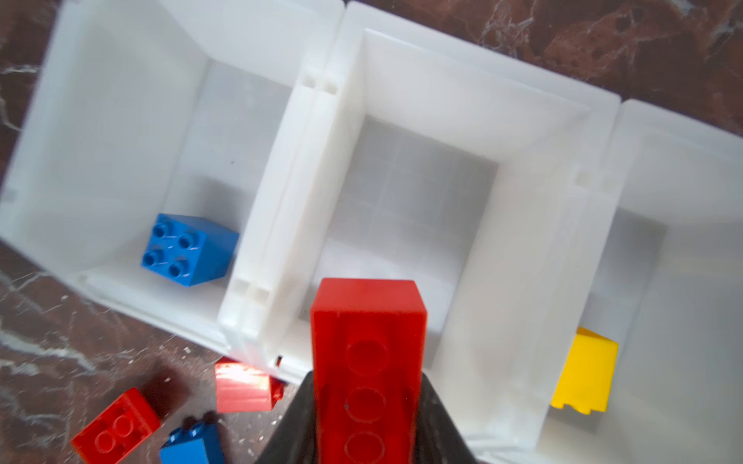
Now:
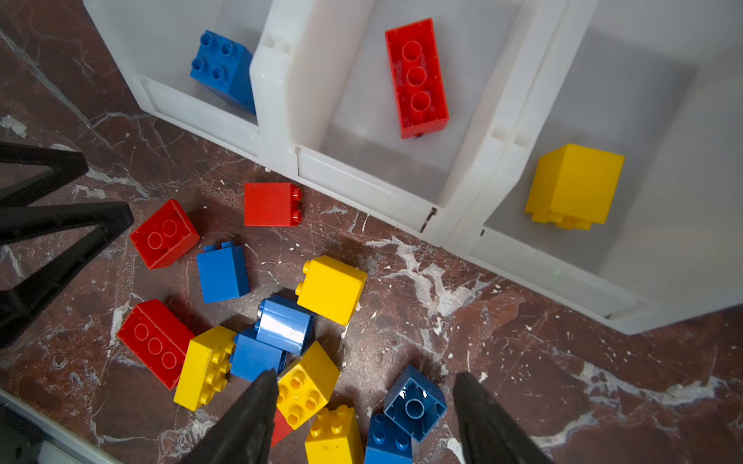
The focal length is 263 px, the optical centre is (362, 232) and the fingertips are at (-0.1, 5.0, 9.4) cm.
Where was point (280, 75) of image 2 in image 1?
[254, 326]
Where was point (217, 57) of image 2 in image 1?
[174, 247]
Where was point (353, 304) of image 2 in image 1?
out of view
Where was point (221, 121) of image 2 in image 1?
[182, 320]
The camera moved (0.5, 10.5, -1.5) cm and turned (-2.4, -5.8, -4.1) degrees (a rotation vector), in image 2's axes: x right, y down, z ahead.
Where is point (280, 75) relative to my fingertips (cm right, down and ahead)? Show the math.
Match in image 1: (254, 326)
Lens distortion: small
Without the rotation = (254, 326) rotated by (2.4, 5.8, 4.1) degrees = (279, 304)
Disparity in y = 304 - 75 = 229 px
Pixels from centre = 304 - 232 = 72 px
Depth = (focal length * move down - pixels from centre * move ahead) / disparity = (263 * 10.5 - 72 * (-1.5)) / 229 = (2761.5 - (-108)) / 229 = 2869.5 / 229 = 12.5 cm
Right of the camera: about -3.9 cm
Down from the camera: about -7.0 cm
Offset = (right, down, depth) - fingertips = (-3.9, -7.0, 12.5) - (-0.1, 5.0, 9.4) = (-3.8, -12.0, 3.1) cm
If I closed now, would that point be between the fingertips? no
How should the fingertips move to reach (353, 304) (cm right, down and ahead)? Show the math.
Match in image 1: out of view, so can't triangulate
Depth by eye: about 17.9 cm
Right of the camera: about -0.6 cm
Down from the camera: about 4.6 cm
Offset = (right, down, depth) - fingertips = (-0.6, 4.6, 17.9) - (-0.1, 5.0, 9.4) = (-0.5, -0.4, 8.5) cm
If I closed now, would that point be between the fingertips? no
